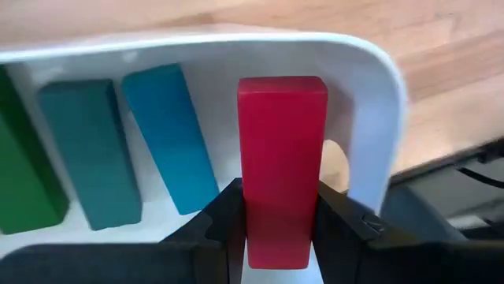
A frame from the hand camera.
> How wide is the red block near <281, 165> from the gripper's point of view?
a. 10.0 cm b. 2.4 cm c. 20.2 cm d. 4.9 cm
b. 2.4 cm
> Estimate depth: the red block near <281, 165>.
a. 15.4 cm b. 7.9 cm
b. 7.9 cm
